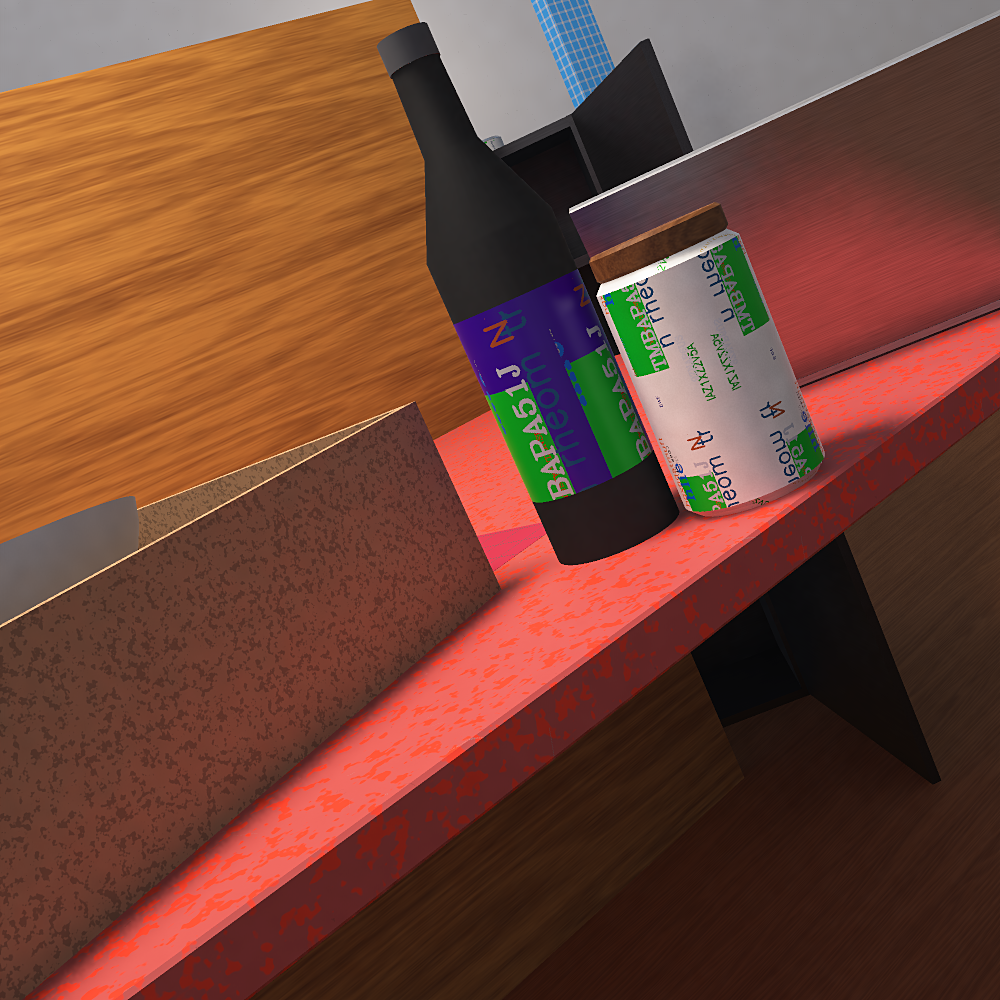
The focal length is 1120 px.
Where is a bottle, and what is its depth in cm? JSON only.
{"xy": [528, 326], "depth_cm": 59.5}
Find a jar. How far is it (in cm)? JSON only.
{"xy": [708, 364], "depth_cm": 56.9}
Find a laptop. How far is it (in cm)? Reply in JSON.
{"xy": [852, 203], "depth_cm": 75.4}
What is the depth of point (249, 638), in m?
0.510
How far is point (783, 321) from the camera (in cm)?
80.3
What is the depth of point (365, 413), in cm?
151.6
